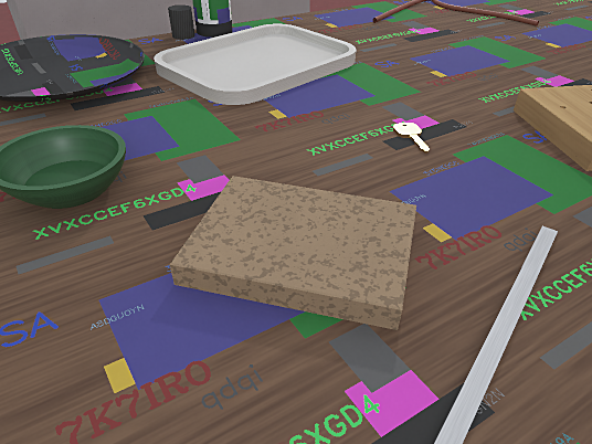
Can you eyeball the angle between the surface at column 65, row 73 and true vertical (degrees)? 90
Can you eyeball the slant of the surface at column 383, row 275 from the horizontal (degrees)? 0
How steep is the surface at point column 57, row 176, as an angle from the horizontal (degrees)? 0
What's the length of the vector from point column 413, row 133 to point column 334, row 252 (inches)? 7.4
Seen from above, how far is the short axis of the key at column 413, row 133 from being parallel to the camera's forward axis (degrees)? 77
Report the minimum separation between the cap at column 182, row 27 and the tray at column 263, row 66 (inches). 2.0
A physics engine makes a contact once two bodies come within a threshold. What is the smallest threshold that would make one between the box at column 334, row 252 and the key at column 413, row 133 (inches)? 3.9
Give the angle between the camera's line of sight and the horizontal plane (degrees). 37
